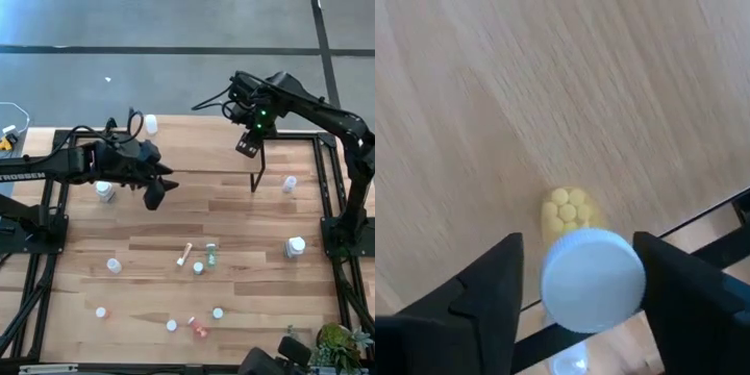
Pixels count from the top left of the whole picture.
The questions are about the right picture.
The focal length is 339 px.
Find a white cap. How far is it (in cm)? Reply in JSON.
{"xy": [592, 280], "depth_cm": 8.3}
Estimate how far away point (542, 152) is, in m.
0.136
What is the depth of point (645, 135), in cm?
13.7
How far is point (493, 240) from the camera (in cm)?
14.4
